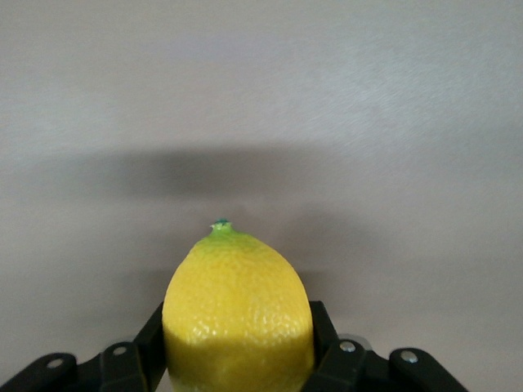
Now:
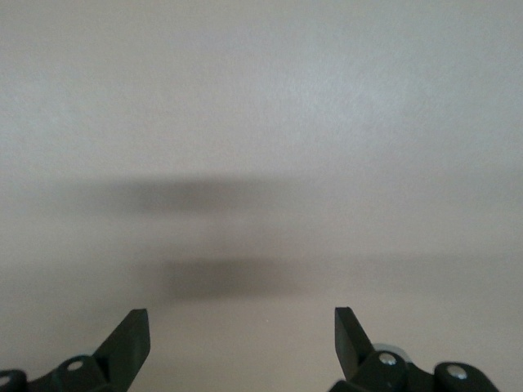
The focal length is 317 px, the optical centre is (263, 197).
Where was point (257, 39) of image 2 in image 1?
[273, 146]
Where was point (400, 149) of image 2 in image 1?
[477, 285]
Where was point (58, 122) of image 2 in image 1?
[18, 254]
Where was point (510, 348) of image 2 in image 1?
out of view
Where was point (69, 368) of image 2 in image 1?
on the gripper
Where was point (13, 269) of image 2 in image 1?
out of view
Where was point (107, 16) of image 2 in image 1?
[69, 122]
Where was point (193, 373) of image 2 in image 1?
out of view
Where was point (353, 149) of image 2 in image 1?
[409, 286]
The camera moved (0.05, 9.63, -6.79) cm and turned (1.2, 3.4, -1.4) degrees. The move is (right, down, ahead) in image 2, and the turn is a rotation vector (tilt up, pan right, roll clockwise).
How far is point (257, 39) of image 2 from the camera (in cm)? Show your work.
Match in image 1: (273, 146)
Lens distortion: small
Without the rotation = (273, 146) rotated by (-1.2, -3.4, 1.4) degrees = (255, 153)
Disparity in y = 153 - 39 = 114 px
Pixels from centre = 153 - 197 = -44 px
Depth = (focal length × move down - pixels from centre × move ahead) / disparity = (317 × 9.63 - (-44) × (-6.79)) / 114 = (3052.71 - 298.76) / 114 = 2753.95 / 114 = 24.2 cm
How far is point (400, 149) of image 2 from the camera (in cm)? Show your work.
Match in image 1: (477, 285)
Lens distortion: small
Without the rotation = (477, 285) rotated by (-1.2, -3.4, 1.4) degrees = (450, 294)
Disparity in y = 294 - 149 = 145 px
Pixels from centre = 294 - 197 = 97 px
Depth = (focal length × move down - pixels from centre × move ahead) / disparity = (317 × 9.63 - 97 × (-6.79)) / 145 = (3052.71 - (-658.63)) / 145 = 3711.34 / 145 = 25.6 cm
